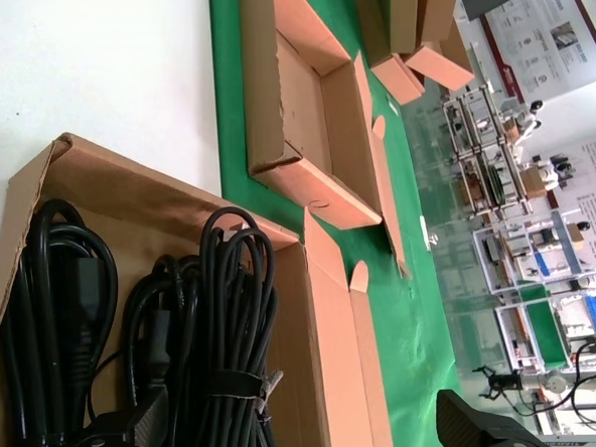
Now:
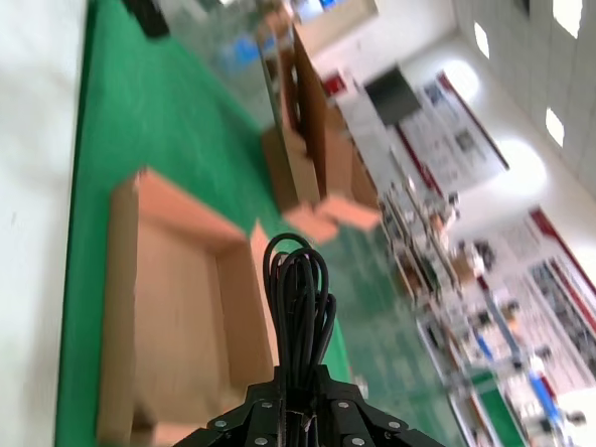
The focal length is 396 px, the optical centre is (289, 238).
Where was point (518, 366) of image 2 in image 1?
[575, 285]
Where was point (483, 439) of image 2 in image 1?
[523, 349]
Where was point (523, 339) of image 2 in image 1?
[586, 260]
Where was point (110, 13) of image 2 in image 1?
out of view
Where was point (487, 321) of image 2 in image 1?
[550, 239]
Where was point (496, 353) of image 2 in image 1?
[554, 271]
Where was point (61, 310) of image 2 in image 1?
[215, 68]
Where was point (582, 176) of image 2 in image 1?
out of view
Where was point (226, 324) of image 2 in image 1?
[329, 141]
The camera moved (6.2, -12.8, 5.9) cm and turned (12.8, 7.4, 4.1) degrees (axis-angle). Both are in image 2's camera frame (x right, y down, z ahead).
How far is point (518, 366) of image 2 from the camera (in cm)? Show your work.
In image 1: (575, 285)
Lens distortion: small
Without the rotation = (575, 285) rotated by (-12.8, -7.4, -4.1) degrees = (519, 352)
Parallax in y = 352 - 366 = -14 px
Pixels from centre = 352 - 238 = 114 px
Depth = (focal length * move down - pixels from centre * move ahead) / parallax = (396 * (-12.8) - 114 * 5.9) / (-14) = (-5068.8 - 672.6) / (-14) = -5741.4 / (-14) = 410.1 cm
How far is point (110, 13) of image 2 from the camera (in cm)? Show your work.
In image 1: out of view, so can't triangulate
Depth ~ 57.8 cm
